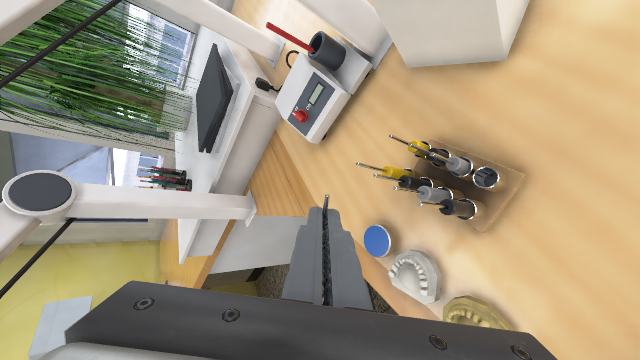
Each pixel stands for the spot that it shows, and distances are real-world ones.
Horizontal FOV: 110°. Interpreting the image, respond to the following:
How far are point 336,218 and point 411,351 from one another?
0.121 metres

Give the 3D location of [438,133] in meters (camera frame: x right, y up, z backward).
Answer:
(0.175, 0.069, -0.337)

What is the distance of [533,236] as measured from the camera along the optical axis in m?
0.247

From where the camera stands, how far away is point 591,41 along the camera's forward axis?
0.232m

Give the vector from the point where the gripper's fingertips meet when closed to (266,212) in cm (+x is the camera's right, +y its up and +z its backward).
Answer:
(-16.8, -6.5, -50.2)

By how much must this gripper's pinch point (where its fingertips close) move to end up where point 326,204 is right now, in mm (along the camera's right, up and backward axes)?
(3, 16, 15)

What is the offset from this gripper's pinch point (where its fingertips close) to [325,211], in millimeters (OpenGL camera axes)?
(2, 9, 11)

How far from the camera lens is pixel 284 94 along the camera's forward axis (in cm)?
53.5

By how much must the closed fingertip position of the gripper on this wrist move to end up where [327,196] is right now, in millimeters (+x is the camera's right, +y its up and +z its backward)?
(4, 23, 19)

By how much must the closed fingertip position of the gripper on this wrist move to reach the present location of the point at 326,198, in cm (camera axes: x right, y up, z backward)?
(0.3, 2.1, 1.8)

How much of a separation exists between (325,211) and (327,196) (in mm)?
16

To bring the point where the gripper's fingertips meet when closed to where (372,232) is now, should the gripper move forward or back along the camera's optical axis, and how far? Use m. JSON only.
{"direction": "forward", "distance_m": 0.176}

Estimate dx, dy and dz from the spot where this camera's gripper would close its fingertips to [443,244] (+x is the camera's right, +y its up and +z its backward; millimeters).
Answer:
(167, -52, -108)

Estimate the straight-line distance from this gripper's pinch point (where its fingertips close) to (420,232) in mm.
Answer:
203

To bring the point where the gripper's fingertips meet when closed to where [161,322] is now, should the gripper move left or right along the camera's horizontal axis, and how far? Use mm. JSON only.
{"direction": "left", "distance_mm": 43}

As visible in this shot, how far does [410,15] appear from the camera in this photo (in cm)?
29.5

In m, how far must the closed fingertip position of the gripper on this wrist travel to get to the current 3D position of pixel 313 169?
0.355

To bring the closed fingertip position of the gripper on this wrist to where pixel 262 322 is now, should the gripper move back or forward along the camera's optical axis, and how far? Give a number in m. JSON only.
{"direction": "back", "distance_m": 0.143}

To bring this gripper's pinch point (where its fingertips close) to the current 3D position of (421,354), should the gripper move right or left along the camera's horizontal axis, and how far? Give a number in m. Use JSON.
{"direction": "right", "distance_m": 0.024}
